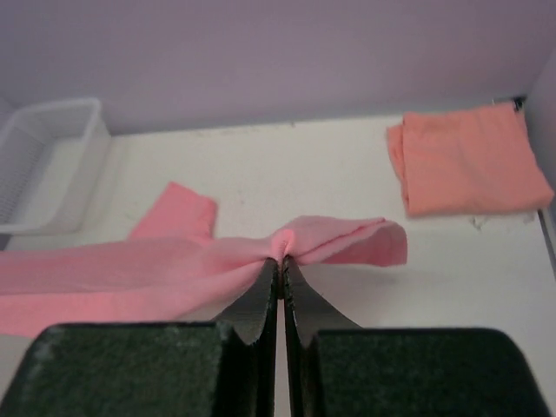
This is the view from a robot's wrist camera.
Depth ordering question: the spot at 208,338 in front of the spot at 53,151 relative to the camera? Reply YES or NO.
YES
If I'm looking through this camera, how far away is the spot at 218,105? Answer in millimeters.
786
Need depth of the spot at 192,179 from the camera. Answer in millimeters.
765
